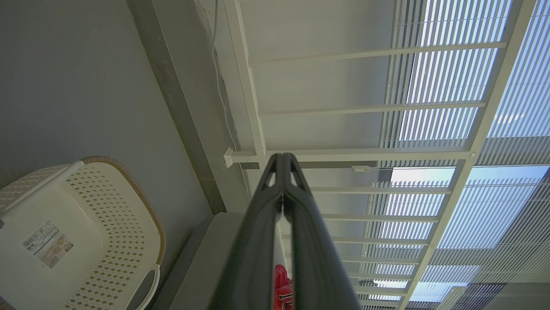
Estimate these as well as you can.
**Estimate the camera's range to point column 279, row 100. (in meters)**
1.043m

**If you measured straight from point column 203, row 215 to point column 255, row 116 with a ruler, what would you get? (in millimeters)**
473mm

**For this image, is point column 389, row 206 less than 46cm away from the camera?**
no

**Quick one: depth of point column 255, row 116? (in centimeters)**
81.3cm

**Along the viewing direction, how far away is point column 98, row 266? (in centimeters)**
43.2cm

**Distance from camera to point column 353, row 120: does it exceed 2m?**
no

